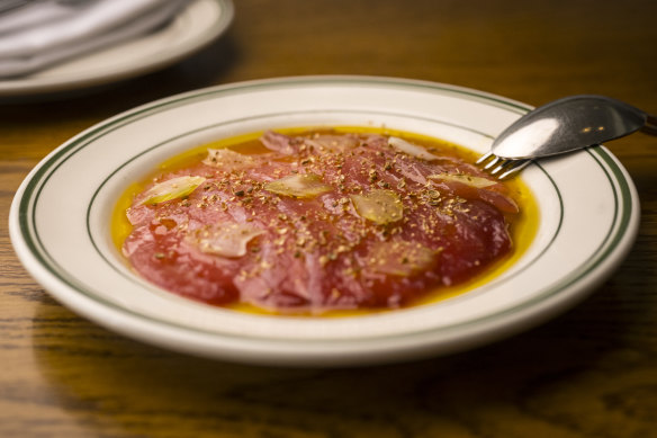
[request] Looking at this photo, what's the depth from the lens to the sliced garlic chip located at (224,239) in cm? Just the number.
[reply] 39.8
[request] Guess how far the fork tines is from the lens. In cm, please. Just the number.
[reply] 46.9
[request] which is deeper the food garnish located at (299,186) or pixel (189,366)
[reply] food garnish located at (299,186)
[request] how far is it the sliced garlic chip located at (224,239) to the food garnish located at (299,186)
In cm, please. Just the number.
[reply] 4.9
